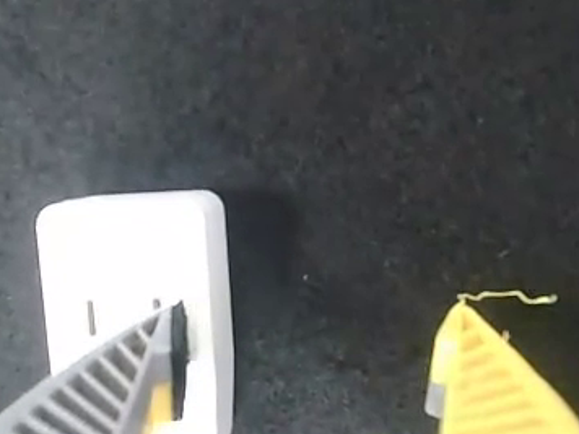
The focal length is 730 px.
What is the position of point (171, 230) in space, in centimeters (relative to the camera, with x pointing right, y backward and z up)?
(-2.0, -12.4, -0.2)

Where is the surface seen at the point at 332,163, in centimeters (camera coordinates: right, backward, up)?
(0.8, -13.4, 1.0)

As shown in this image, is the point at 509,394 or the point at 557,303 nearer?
the point at 509,394

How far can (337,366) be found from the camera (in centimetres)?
13.7

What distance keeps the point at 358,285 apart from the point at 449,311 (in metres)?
0.017

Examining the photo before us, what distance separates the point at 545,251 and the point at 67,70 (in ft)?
0.307

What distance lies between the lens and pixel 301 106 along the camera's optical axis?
134 mm

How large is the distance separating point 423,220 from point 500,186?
14 millimetres

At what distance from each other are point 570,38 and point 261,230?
6.2 centimetres

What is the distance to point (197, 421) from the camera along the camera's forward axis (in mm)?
124

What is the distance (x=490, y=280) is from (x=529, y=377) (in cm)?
2.7

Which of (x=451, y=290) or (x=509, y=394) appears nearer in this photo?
(x=509, y=394)

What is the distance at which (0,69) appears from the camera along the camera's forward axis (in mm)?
141

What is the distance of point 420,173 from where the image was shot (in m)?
0.132

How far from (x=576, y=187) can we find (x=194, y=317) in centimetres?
6.8

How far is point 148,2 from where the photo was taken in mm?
136

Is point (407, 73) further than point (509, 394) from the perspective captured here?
Yes

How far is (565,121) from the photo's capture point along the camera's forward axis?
129 mm

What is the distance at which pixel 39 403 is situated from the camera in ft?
0.317

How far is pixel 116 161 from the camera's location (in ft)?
0.458

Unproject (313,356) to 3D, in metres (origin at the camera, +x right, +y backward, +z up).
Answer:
(0.004, -0.138, -0.026)
